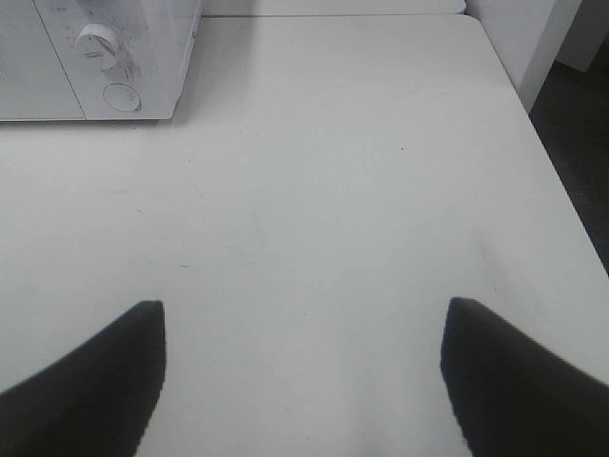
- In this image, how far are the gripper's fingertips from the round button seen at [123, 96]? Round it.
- 17 inches.
